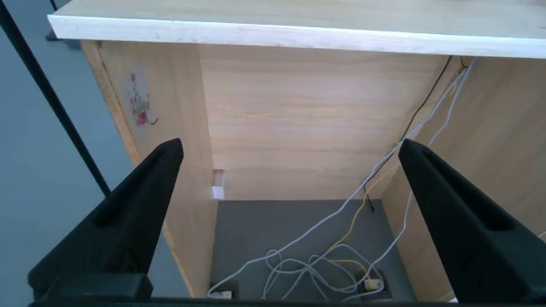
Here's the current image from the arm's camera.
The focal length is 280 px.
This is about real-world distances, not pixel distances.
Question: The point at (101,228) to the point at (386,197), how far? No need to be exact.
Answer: 122 centimetres

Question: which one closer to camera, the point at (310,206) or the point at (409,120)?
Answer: the point at (409,120)

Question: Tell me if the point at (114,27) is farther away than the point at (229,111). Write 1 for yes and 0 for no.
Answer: 0

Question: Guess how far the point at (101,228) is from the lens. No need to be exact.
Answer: 8 centimetres

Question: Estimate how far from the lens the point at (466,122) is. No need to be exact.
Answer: 79 centimetres

